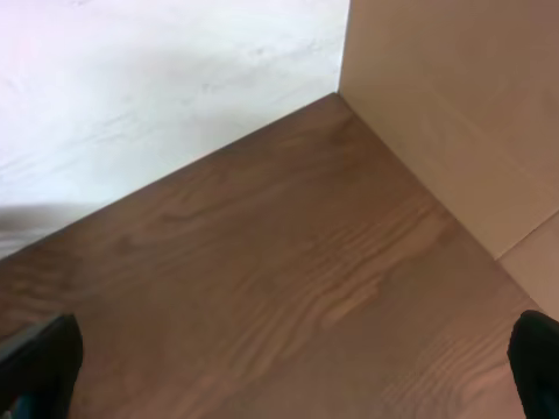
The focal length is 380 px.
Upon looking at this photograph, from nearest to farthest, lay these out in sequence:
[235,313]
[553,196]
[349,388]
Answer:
[553,196] → [349,388] → [235,313]

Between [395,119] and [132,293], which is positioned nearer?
[132,293]

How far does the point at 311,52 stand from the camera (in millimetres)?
613

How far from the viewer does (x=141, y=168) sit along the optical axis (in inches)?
24.13

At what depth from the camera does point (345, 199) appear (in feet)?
2.025

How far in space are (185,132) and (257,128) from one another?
0.469ft

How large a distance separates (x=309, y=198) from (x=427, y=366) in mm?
302

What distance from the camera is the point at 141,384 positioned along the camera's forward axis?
1.654ft

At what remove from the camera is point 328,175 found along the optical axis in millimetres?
641

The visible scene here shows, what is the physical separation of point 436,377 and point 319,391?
0.156 m

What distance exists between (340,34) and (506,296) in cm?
48.3

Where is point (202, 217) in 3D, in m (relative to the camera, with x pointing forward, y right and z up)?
(0.616, -0.123, -0.012)

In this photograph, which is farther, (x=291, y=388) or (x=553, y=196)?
(x=291, y=388)

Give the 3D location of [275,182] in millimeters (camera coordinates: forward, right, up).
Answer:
(640, -5, 46)

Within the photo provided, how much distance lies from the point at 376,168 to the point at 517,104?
26.3 centimetres

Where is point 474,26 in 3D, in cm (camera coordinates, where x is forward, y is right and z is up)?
(40.4, 21.8, 20.5)

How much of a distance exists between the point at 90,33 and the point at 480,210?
0.546 meters

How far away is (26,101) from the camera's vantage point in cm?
43.4

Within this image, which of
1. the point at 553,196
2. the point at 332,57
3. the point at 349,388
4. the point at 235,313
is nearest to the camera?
the point at 553,196

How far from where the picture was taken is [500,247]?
1.759ft

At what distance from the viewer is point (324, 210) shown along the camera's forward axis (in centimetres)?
61.0

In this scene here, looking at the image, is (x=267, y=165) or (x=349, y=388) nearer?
(x=349, y=388)

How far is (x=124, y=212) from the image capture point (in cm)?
62.7
